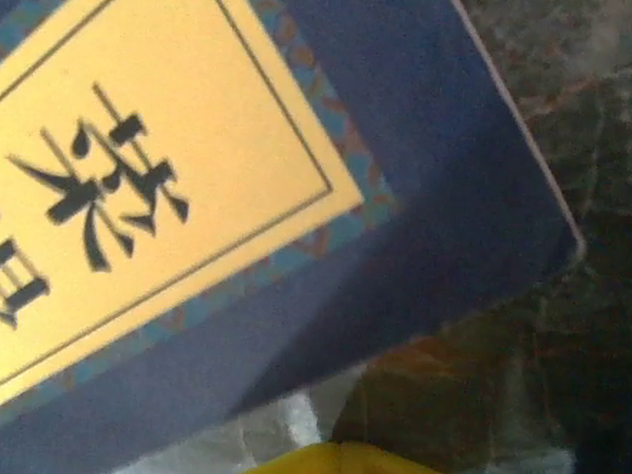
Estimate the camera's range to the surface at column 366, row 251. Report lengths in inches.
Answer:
2.8 in
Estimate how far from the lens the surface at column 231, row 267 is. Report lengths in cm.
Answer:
7.7 cm
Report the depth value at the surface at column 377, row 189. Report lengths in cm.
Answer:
6.8 cm
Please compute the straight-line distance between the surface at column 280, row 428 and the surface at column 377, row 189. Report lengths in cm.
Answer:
4.5 cm
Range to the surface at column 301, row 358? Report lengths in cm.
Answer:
8.2 cm
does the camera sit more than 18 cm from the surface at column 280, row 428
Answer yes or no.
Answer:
no
